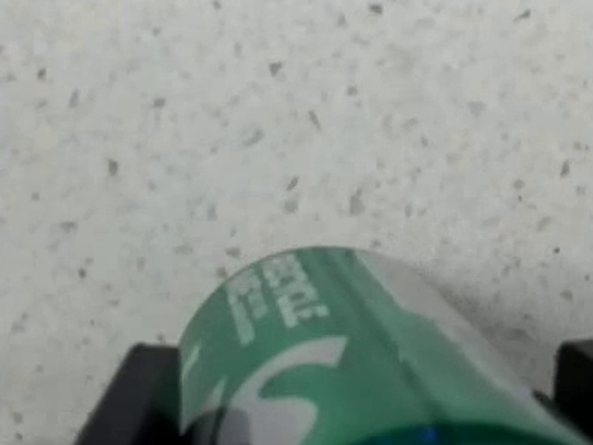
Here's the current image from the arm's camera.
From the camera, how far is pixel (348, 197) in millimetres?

218

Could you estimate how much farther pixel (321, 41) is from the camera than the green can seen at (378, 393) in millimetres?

82

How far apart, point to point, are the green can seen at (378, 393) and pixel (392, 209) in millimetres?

94

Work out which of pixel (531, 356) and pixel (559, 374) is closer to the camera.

pixel (559, 374)

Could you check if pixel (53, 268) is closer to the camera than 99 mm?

No

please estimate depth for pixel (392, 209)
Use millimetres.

219

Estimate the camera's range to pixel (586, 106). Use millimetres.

221

